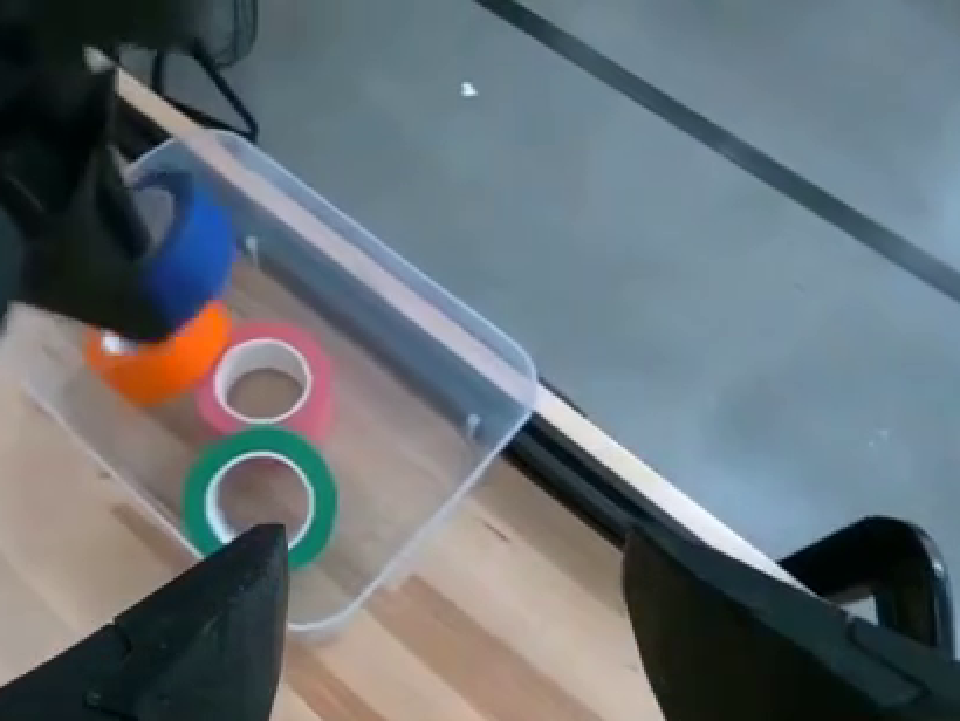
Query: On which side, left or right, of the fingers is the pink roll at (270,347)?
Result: Left
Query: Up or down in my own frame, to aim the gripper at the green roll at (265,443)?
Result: Down
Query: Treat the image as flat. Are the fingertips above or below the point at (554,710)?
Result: Above
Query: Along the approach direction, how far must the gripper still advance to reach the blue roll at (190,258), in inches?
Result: 6.3 in
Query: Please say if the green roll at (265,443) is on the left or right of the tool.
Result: Left
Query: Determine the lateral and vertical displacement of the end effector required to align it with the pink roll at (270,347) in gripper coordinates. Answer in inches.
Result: Left: 2.7 in; down: 1.3 in
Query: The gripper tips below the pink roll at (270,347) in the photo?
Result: Yes
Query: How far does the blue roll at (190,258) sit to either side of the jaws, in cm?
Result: Left: 8.0 cm
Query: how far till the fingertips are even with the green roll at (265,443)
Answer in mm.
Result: 184 mm
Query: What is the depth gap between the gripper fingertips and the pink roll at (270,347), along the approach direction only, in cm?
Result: 23.9 cm
